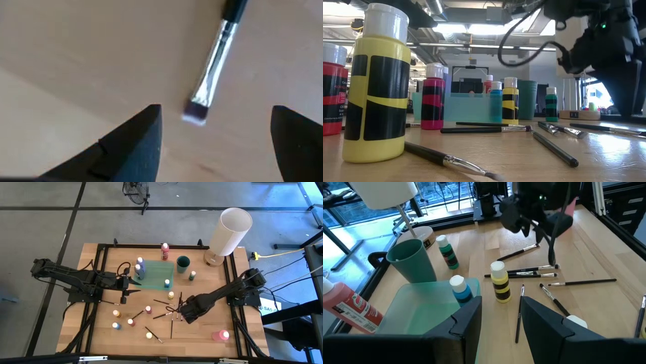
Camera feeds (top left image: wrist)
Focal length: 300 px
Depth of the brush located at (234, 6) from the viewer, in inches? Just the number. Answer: 4.4
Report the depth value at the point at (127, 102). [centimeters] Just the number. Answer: 14.1
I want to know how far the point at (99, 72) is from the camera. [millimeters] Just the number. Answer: 134
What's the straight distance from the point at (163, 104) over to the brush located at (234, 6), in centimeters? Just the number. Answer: 5.7
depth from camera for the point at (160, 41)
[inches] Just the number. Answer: 4.9
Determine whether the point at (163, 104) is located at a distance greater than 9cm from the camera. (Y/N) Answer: Y
